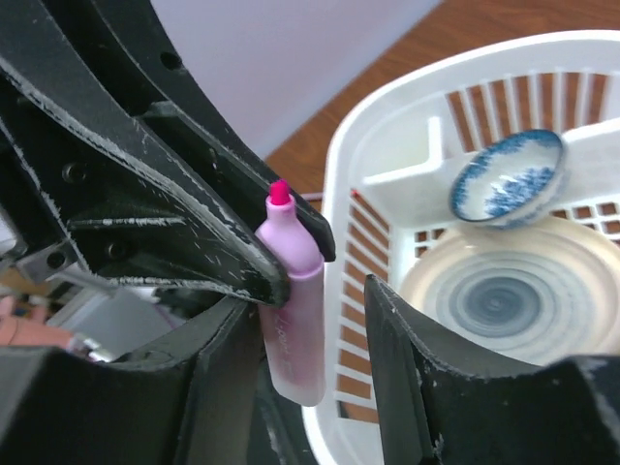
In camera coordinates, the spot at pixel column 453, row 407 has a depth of 57 millimetres.
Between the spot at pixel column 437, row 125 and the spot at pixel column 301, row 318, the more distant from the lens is the spot at pixel column 437, row 125.
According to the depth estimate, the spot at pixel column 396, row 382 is 95 millimetres from the camera.
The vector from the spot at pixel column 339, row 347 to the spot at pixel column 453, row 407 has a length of 294 millimetres.
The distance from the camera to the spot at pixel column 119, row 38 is 115 millimetres.
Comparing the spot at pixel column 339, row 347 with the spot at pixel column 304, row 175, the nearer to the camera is the spot at pixel column 339, row 347.
